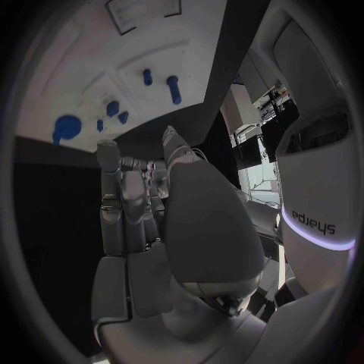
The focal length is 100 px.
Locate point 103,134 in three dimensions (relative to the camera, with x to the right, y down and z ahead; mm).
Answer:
(-202, -100, 216)

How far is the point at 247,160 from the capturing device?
139.0 cm

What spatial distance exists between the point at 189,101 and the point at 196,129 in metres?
0.210

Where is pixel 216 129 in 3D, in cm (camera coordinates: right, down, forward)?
(54.6, -62.2, 138.5)

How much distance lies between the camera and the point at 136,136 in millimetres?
305

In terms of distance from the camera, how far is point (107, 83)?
10.7 centimetres

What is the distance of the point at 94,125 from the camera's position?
169 millimetres

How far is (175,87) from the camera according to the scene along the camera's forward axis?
145 mm

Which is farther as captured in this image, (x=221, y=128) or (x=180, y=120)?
(x=221, y=128)

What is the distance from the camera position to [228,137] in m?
1.380

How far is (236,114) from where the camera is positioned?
1224mm

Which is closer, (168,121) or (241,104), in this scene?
(168,121)

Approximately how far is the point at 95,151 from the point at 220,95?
16.56 inches

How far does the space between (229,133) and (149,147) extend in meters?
1.484

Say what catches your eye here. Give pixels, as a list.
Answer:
- board [152,45]

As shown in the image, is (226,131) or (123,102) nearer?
(123,102)

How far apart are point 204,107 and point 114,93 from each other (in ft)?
0.844

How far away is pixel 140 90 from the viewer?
15.1 centimetres
